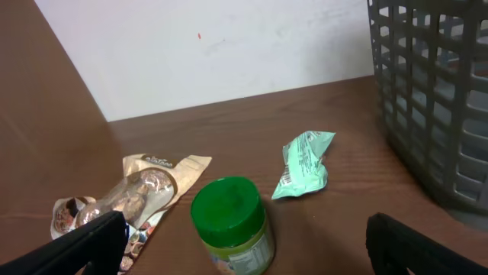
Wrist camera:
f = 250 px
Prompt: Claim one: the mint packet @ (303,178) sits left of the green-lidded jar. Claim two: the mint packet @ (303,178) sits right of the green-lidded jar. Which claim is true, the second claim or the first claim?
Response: the second claim

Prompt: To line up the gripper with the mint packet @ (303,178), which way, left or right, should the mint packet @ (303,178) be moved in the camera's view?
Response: left

